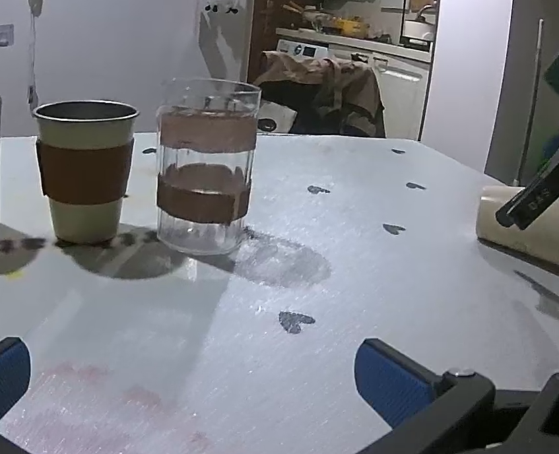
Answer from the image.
pixel of the sleeved metal cup:
[86, 179]
closer to camera (pixel [383, 75] vs pixel [312, 206]):
Pixel [312, 206].
